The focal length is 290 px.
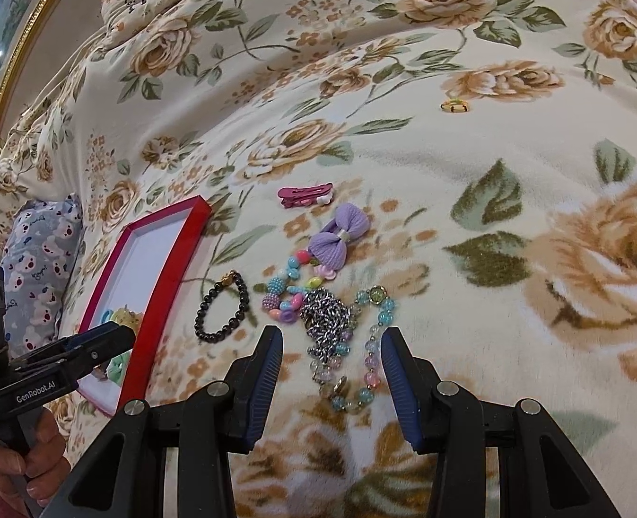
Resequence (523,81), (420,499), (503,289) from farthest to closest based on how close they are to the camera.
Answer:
(523,81), (503,289), (420,499)

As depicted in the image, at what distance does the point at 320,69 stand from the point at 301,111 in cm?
12.8

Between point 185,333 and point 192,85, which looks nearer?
point 185,333

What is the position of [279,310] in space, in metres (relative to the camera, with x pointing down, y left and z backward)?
(0.037, 0.028, -0.208)

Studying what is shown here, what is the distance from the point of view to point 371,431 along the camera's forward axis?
0.401 feet

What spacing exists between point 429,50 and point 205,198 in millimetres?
411

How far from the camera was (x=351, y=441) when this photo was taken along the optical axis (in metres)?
0.123

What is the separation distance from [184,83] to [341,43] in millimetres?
329

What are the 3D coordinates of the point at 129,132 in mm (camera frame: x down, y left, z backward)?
(-296, 450, -535)

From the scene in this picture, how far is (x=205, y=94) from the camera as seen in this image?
49.6cm

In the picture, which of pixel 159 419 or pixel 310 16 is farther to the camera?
pixel 310 16

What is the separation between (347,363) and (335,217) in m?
0.103

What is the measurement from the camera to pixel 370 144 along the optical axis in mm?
261

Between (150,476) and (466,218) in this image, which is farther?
(466,218)

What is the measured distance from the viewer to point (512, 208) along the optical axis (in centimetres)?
15.9

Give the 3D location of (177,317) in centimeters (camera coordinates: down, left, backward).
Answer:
(6.0, 14.5, -27.0)

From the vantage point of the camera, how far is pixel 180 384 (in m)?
0.209

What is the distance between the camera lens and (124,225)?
575 mm

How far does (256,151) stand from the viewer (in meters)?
0.389

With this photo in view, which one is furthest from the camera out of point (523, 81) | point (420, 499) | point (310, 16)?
point (310, 16)

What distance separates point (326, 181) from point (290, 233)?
6.2 cm

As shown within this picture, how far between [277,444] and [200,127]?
0.606m

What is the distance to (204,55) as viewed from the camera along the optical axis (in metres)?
0.454
